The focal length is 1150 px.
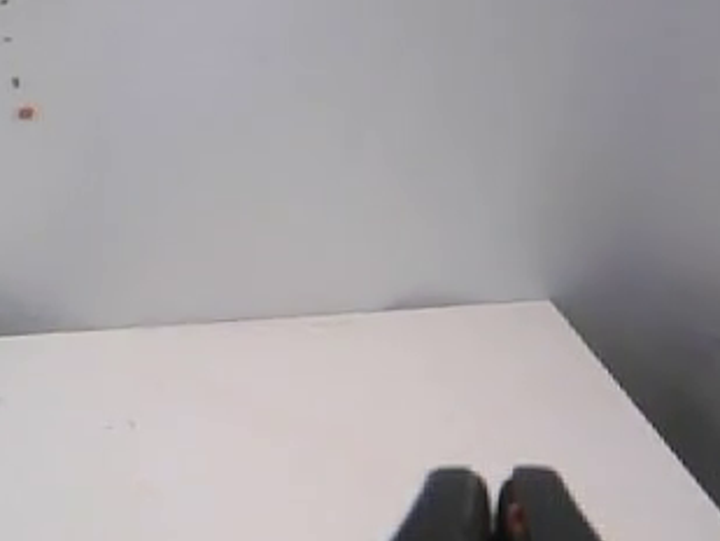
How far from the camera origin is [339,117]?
724 mm

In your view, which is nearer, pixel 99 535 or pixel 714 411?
pixel 99 535

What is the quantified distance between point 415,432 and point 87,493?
0.168 metres

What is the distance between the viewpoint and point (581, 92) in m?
0.739

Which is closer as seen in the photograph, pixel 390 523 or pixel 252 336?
pixel 390 523

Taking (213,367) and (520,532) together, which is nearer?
(520,532)

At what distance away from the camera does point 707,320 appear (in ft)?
2.660

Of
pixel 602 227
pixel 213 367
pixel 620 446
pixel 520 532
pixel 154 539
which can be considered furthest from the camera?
pixel 602 227

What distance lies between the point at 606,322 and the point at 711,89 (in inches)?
6.96

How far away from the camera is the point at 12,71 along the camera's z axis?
68.7cm

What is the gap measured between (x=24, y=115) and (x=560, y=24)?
0.328m

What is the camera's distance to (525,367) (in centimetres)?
69.6

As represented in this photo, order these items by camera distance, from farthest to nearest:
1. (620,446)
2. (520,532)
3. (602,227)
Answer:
1. (602,227)
2. (620,446)
3. (520,532)

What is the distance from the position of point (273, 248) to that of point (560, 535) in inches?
25.89

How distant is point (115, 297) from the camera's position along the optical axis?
746 millimetres

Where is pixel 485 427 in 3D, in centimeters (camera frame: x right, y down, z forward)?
(6.9, 8.6, 62.1)

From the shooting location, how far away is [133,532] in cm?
52.7

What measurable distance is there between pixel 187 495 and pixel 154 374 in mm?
140

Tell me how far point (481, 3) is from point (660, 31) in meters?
0.121

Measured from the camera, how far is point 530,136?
2.445 feet

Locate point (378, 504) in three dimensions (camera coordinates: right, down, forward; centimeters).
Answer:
(0.9, 11.2, 54.8)

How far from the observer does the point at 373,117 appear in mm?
728

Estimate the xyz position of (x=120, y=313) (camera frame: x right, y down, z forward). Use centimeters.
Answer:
(-15.1, 2.8, 75.1)
